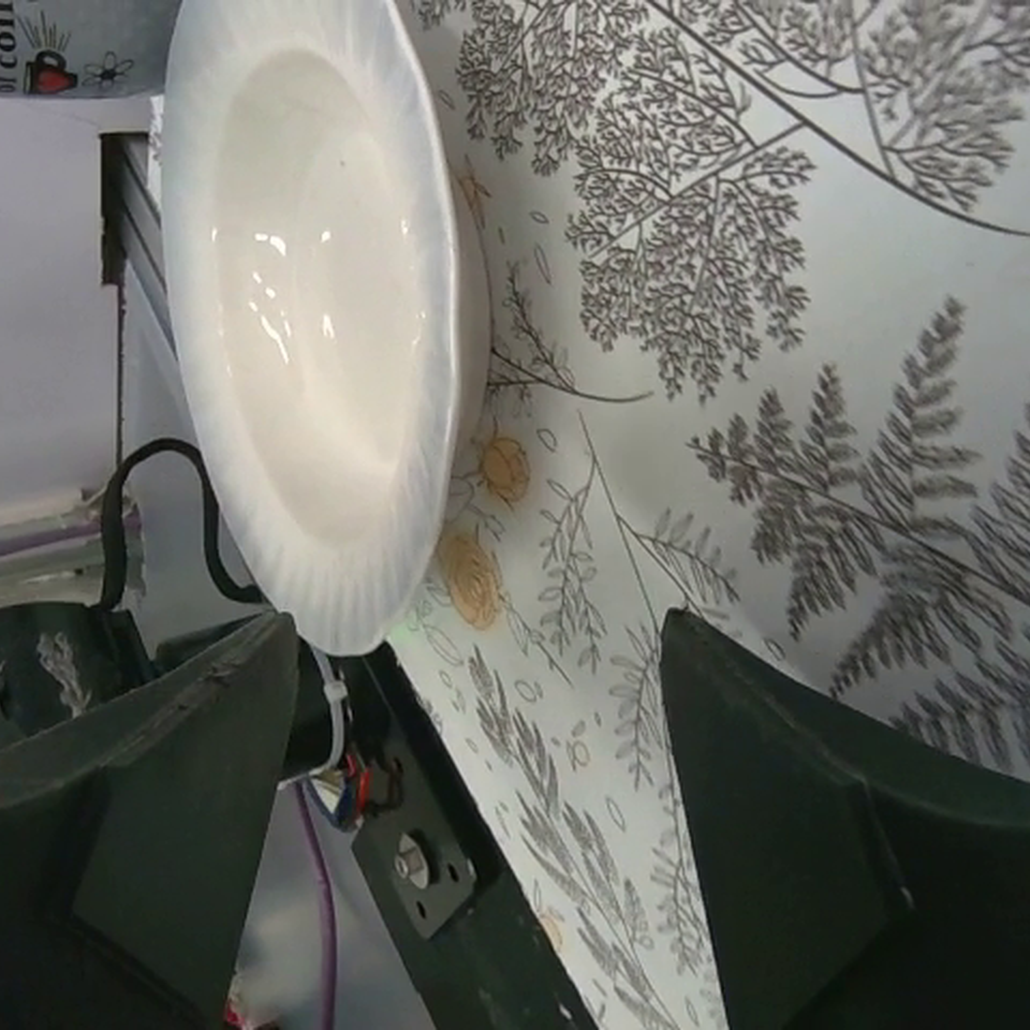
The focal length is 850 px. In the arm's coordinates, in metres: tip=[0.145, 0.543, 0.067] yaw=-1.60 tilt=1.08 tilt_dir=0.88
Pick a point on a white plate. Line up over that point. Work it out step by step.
White plate: at (335, 355)
Where the gripper would land: (665, 581)
Gap right in the picture ≈ -0.127 m
Gap up in the picture ≈ 0.035 m
Picture right, in the arm's axes = (cos(yaw), sin(yaw)) = (cos(-1.60), sin(-1.60)) = (-0.029, -1.000)
Picture up, in the arm's axes = (-sin(yaw), cos(yaw)) = (1.000, -0.029)
Move = gap right × picture right + gap up × picture up = -0.127 × (-0.029, -1.000) + 0.035 × (1.000, -0.029) = (0.039, 0.126) m
Goal = tip + move = (0.145, 0.543) + (0.039, 0.126) = (0.184, 0.669) m
Distance to move = √(0.039² + 0.126²) = 0.132 m
Lined up to begin with (within 0.02 m)? 0.132 ≥ 0.02, so no
